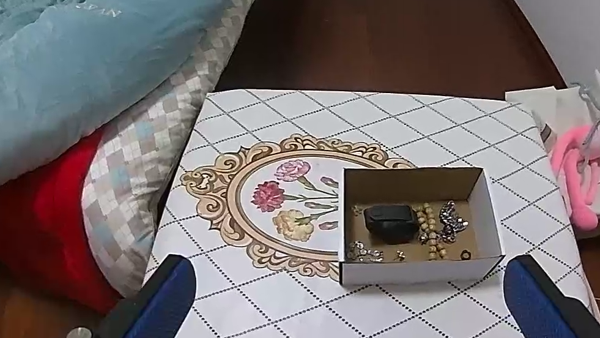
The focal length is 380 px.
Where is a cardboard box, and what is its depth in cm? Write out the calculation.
Location: (362, 186)
Opposite edges: (419, 168), (421, 282)
Size in pixels = sqrt((421 - 419)**2 + (282 - 168)**2) = 114 px
Real size ~ 13.6 cm
Distance from the camera = focal length * real size / size in pixels = 380 * 13.6 / 114 = 45.3 cm
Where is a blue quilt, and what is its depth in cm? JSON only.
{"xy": [94, 12], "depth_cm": 49.3}
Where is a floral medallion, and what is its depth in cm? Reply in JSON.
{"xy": [271, 200], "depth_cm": 49.4}
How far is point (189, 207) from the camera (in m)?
0.481
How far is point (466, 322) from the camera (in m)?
0.389
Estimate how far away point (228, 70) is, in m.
1.345
